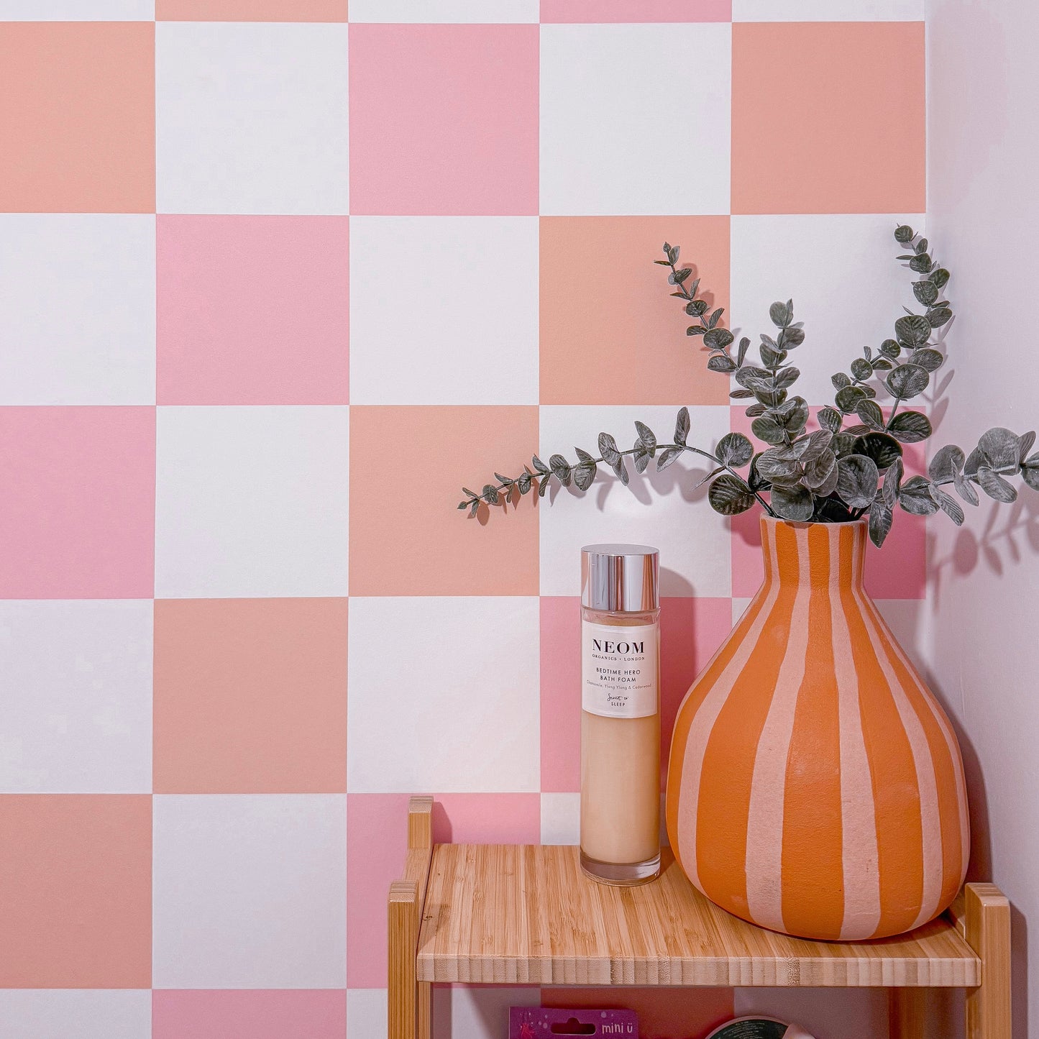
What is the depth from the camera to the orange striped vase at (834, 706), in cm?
60.5
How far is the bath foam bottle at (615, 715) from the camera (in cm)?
69.2
